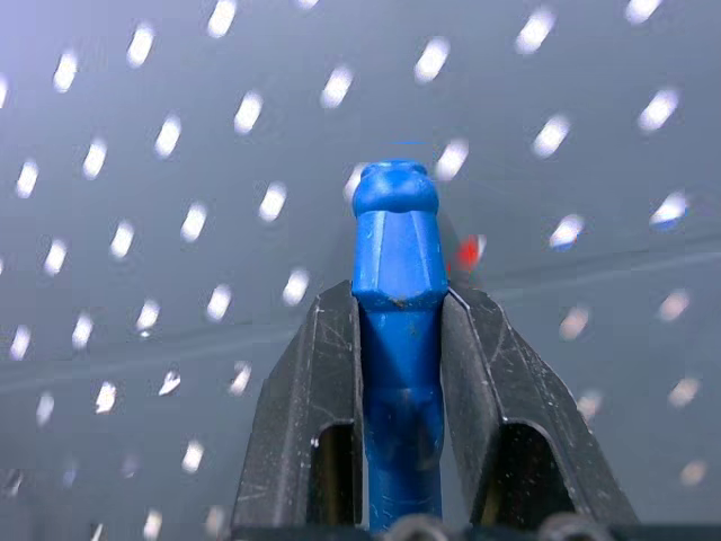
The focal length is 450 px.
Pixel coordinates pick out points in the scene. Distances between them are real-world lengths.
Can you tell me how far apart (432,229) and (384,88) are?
0.162 feet

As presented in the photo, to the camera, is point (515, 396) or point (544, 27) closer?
point (515, 396)

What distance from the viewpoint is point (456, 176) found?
12.0 cm

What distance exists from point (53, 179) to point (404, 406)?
0.423ft

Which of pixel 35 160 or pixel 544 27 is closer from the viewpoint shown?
pixel 544 27

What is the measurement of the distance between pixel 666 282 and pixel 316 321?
98mm

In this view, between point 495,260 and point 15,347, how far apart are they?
15.9cm

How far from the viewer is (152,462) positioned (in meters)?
0.150

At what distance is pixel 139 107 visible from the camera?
0.130m

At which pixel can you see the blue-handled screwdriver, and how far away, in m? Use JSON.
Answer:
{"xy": [397, 259], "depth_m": 0.087}

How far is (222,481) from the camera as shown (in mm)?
148

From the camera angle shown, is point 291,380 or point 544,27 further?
point 544,27

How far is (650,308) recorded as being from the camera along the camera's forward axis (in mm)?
120

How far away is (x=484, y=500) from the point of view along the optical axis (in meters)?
0.066

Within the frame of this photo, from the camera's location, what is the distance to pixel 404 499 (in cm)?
8.9

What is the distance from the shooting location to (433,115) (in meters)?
0.118

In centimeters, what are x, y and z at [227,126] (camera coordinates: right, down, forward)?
(-3.8, -4.2, 12.7)

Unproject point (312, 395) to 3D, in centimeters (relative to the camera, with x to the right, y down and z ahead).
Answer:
(-0.7, 1.8, 6.4)
